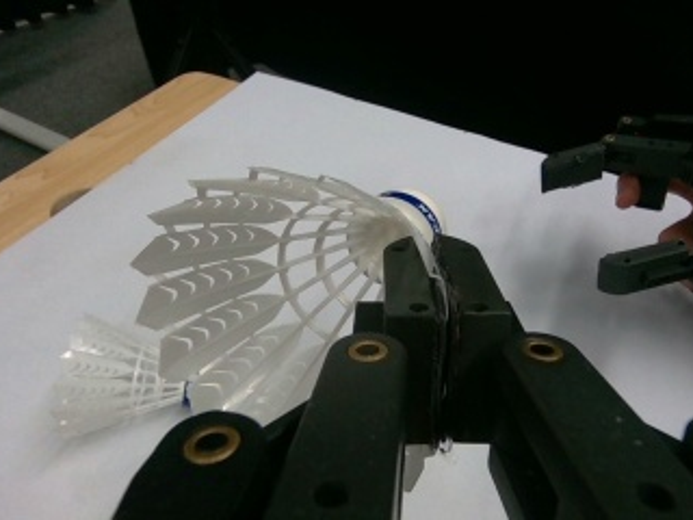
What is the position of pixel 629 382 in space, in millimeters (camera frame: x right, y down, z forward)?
(184, 80, 291)

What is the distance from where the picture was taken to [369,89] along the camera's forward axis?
1.210 metres

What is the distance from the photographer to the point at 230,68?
1.518 meters

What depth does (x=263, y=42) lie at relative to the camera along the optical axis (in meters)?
1.367

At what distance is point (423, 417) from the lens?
0.079 m

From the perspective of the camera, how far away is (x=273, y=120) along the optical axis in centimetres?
48.2

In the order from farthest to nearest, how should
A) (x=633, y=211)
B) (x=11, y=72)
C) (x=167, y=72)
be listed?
1. (x=11, y=72)
2. (x=167, y=72)
3. (x=633, y=211)

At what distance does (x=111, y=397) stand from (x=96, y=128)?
0.358 metres

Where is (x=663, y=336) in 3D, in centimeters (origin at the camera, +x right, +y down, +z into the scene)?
(22.5, 5.5, 31.6)

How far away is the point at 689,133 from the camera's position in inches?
10.33

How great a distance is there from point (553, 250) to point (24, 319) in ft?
1.246

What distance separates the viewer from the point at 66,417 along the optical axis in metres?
0.231

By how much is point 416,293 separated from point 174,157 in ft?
1.312

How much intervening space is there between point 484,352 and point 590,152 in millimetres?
248

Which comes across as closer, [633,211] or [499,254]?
[499,254]

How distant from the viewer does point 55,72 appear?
183.9 cm

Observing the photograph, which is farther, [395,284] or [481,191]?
[481,191]
